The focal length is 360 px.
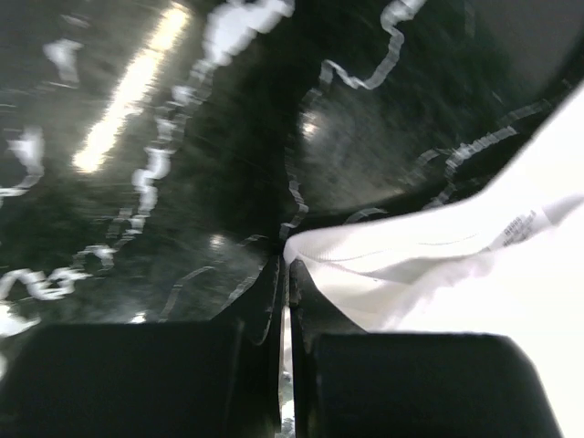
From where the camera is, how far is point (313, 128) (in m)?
0.13

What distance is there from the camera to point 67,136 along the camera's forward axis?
118mm

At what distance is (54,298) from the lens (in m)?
0.15

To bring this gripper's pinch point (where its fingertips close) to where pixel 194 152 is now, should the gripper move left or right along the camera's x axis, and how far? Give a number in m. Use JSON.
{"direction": "left", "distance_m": 0.033}

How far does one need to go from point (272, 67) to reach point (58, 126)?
0.239ft

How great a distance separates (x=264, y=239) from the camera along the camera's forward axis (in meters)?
0.15

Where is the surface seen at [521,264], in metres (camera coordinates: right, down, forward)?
(0.103, 0.019, 0.160)

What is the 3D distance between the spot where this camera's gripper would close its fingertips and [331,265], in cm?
1.8

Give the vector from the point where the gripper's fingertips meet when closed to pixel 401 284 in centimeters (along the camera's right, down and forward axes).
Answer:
(4.9, 0.8, 0.6)

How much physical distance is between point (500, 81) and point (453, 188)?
4.3 centimetres

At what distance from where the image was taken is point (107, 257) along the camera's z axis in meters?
0.14

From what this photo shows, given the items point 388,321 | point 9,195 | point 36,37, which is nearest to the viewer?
point 36,37

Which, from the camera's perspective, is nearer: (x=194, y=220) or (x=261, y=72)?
(x=261, y=72)

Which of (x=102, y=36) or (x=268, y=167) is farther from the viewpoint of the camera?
(x=268, y=167)

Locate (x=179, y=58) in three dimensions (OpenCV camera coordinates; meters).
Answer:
(-0.036, -0.051, 0.111)

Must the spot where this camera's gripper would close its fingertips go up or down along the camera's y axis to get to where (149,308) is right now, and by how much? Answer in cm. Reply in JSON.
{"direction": "down", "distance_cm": 2.0}

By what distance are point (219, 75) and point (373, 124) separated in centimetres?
5.6

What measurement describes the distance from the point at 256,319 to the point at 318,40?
0.09 metres

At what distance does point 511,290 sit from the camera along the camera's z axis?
0.552 ft

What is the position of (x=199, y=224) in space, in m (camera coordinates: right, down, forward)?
(-0.037, 0.001, 0.141)

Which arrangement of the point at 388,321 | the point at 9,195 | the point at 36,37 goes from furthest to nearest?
the point at 388,321 → the point at 9,195 → the point at 36,37

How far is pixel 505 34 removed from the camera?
0.12m

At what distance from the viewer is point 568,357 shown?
33 mm

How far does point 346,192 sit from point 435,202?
0.04 metres

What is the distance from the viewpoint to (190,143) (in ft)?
0.41

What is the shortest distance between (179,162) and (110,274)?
0.06 metres

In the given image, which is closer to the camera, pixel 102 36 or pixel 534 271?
pixel 102 36
